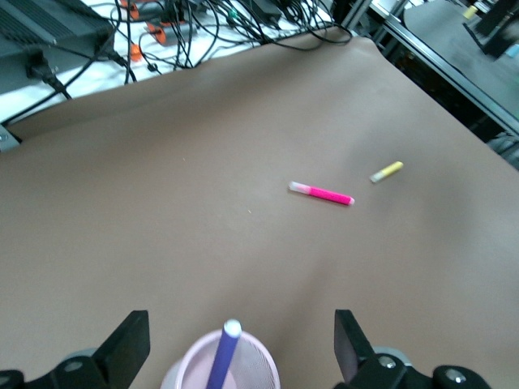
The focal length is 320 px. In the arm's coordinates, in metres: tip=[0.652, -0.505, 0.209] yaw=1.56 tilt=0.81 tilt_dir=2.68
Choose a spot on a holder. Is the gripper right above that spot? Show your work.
Holder: at (259, 365)
Going straight down, the gripper lands at: (186, 356)
Offset right in the image ≈ 0.077 m
Offset up in the image ≈ 0.000 m
Image right, in the arm's axes = (cos(yaw), sin(yaw)) = (cos(1.56), sin(1.56)) = (0.011, 1.000)
Image up, in the arm's axes = (-sin(yaw), cos(yaw)) = (-1.000, 0.011)
Move = offset right × image right + offset up × image up = 0.077 × (0.011, 1.000) + 0.000 × (-1.000, 0.011) = (0.001, 0.077) m
Target = tip + move = (0.652, -0.505) + (0.001, 0.077) = (0.653, -0.428) m
Length of the move = √(0.001² + 0.077²) = 0.077 m
Lined up (within 0.02 m)? 0.077 ≥ 0.02, so no
